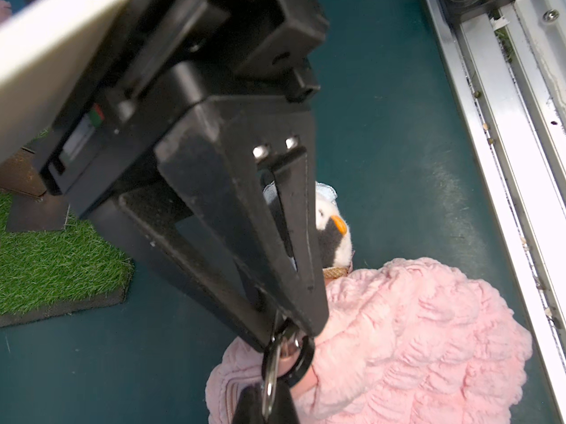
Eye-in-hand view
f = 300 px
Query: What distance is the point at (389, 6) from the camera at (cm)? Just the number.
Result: 31.1
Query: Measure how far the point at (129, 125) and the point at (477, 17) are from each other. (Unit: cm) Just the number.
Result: 33.3
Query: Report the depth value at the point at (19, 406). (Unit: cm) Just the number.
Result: 34.5
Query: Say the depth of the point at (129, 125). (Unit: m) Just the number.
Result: 0.068
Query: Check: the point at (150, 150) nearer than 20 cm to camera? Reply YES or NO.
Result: YES
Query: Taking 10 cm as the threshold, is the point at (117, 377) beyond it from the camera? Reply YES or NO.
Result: YES
